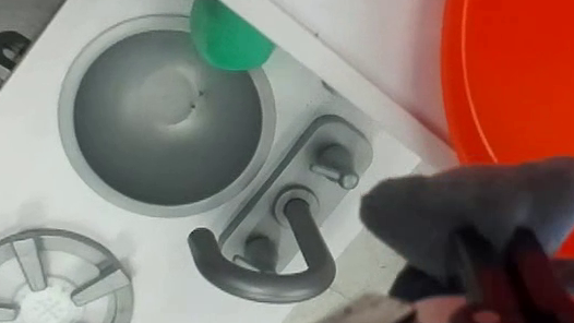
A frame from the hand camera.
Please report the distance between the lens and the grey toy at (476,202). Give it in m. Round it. 0.17 metres
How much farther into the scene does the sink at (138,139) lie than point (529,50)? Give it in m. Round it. 0.41 metres
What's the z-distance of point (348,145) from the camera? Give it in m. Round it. 0.65 metres
